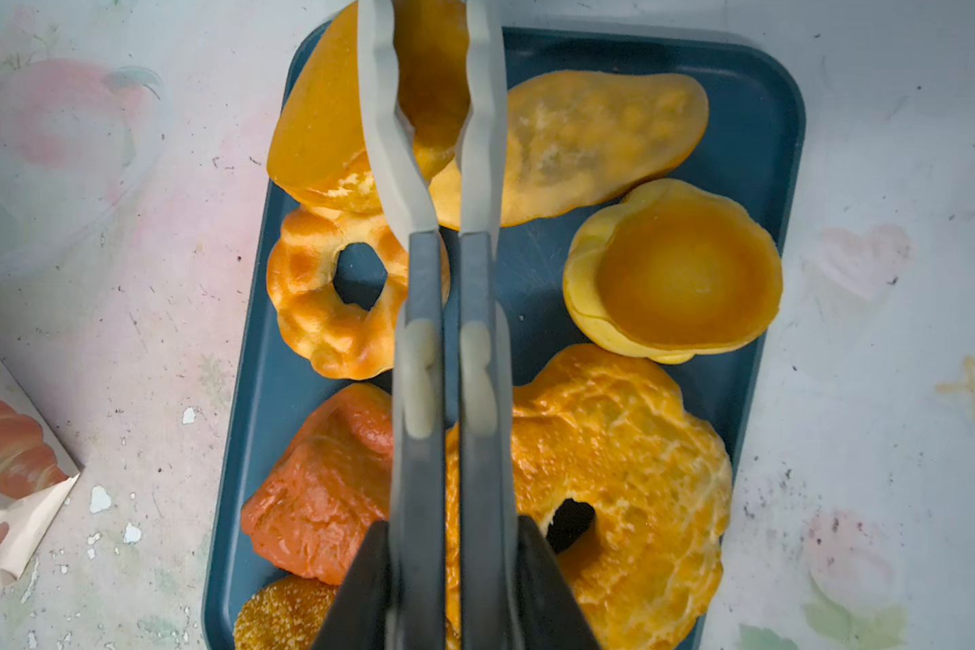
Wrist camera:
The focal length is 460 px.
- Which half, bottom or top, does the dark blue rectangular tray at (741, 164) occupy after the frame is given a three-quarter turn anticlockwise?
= bottom
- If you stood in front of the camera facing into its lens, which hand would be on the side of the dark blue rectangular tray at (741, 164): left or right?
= left
